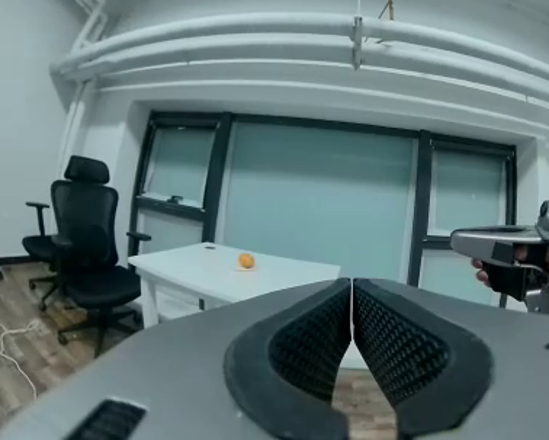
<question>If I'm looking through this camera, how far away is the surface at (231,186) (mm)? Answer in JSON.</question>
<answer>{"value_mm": 1997}</answer>
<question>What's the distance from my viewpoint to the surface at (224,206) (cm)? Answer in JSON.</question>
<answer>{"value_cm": 202.3}</answer>
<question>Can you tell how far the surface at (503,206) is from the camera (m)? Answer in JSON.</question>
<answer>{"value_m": 1.231}</answer>
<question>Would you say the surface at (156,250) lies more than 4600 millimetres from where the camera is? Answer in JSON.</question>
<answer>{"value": false}</answer>
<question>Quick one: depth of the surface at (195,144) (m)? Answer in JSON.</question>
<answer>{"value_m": 2.096}</answer>
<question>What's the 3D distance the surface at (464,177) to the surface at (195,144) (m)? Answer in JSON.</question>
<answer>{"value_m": 2.481}</answer>
